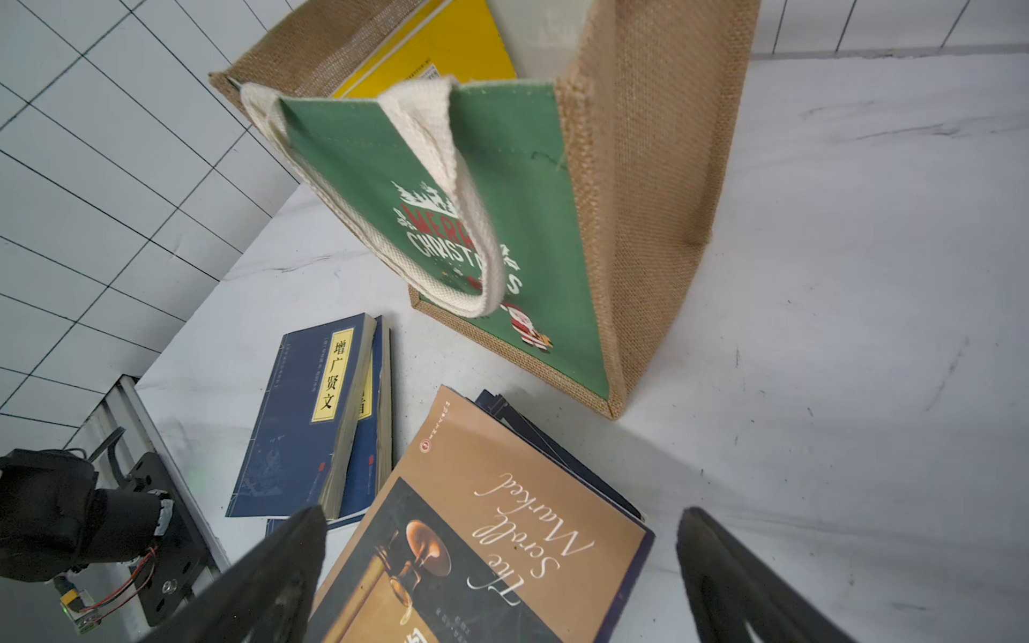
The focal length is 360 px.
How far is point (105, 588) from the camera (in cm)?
38.7
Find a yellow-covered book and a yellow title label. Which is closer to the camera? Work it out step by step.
Yellow-covered book: at (445, 41), depth ≈ 25.6 cm
Yellow title label: at (341, 340), depth ≈ 38.5 cm
Comparison: 25.6 < 38.5
Closer: yellow-covered book
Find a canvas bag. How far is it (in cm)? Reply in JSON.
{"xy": [530, 195], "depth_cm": 14.8}
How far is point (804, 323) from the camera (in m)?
0.270
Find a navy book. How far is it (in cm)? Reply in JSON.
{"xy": [291, 472], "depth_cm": 33.0}
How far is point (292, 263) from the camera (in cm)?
55.2
